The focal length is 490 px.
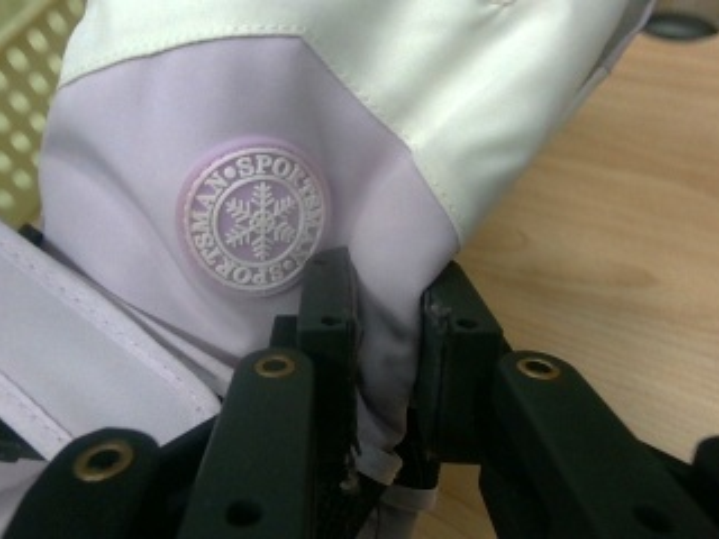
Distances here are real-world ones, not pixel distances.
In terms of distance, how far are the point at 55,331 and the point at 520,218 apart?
0.642 feet

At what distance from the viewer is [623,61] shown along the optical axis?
0.854 feet

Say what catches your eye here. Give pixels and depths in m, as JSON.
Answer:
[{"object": "round snowflake badge", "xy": [252, 221], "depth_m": 0.082}, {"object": "glove", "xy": [358, 68], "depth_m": 0.080}]

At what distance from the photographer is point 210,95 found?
0.251ft

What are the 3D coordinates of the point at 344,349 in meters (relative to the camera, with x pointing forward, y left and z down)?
(0.071, 0.002, 0.012)

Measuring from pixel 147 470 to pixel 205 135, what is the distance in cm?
5.1

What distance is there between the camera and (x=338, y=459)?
77 mm

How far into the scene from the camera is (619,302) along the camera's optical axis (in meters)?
0.200

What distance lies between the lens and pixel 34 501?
0.147 ft

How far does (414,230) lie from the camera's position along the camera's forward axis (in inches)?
3.37

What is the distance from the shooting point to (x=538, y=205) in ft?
0.747

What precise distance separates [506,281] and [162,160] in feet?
0.545

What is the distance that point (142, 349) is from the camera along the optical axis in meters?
0.079

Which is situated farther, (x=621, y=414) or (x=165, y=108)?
(x=621, y=414)

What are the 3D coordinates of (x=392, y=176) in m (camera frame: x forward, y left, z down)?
(0.085, -0.005, -0.016)

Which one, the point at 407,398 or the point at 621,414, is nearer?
the point at 407,398

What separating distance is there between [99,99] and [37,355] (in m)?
0.043

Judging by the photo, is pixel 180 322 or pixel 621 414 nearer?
pixel 180 322
